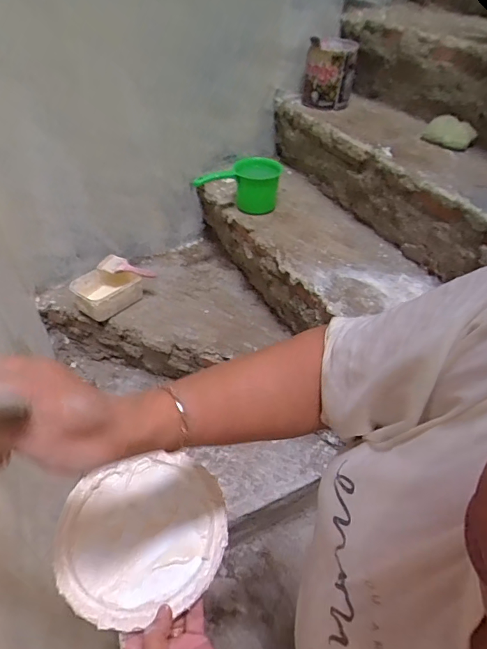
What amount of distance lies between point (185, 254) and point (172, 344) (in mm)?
405

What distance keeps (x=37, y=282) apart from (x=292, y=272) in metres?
0.759

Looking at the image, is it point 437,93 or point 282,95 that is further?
point 282,95

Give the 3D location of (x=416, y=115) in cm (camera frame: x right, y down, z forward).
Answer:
(44.9, -54.5, 111.3)

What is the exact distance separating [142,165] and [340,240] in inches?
23.74

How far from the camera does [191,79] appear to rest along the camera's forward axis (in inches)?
43.74

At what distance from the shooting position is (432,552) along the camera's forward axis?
0.828 feet

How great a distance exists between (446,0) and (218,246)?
95.9 cm

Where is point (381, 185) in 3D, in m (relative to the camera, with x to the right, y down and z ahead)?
(0.333, -0.335, 1.029)

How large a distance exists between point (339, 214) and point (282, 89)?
0.426 metres

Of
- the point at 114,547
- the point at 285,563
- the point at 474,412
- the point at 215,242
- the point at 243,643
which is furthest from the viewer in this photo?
the point at 215,242

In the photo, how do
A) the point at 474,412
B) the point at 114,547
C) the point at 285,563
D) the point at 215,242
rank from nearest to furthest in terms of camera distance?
the point at 474,412 → the point at 114,547 → the point at 285,563 → the point at 215,242

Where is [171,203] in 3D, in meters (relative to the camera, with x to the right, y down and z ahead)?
(-0.231, -0.385, 1.355)

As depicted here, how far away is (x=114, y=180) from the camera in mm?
1214

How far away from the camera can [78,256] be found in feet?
4.201

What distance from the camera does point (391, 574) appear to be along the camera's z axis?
0.912 ft

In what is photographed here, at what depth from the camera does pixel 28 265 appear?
1.181 meters

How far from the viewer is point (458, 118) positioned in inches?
41.16

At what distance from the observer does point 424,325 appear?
29.0cm

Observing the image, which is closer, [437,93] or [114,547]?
[114,547]

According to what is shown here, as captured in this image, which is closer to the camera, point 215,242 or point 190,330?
point 190,330

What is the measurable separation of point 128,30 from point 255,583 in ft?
4.719

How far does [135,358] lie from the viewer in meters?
1.268
